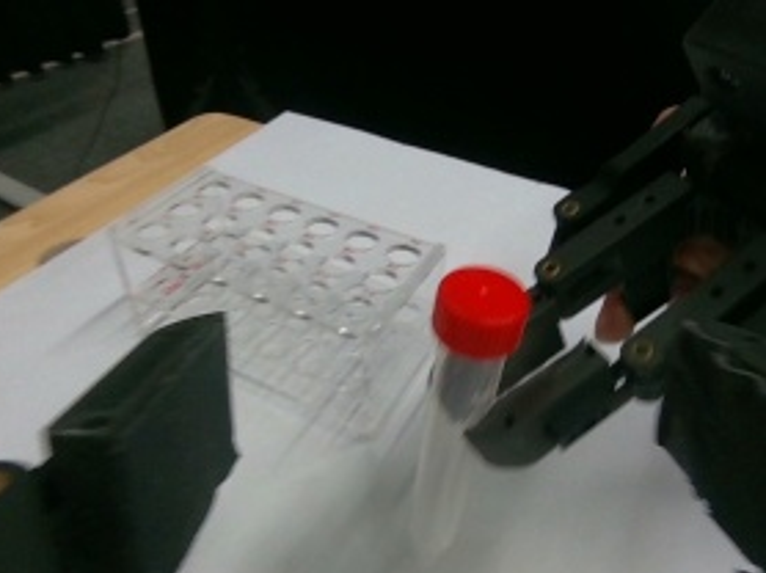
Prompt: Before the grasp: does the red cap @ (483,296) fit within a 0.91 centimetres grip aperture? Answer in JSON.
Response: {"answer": false}

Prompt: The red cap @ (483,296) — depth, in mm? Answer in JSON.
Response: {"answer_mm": 132}

